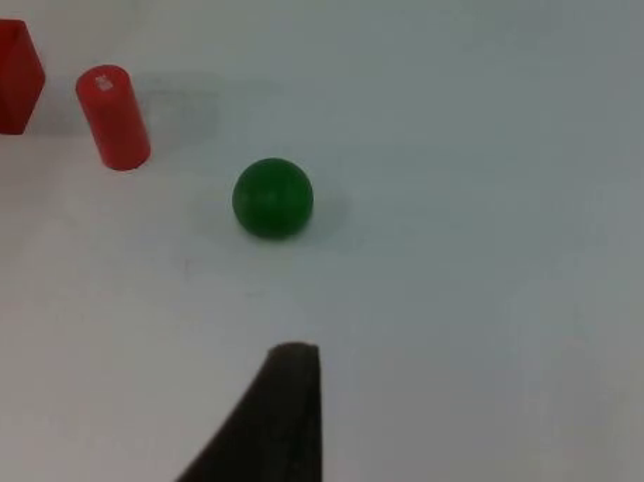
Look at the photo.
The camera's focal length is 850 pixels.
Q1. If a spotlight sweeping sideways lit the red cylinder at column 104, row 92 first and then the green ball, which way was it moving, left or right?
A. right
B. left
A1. A.

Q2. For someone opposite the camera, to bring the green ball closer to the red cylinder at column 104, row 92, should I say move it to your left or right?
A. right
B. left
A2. A.

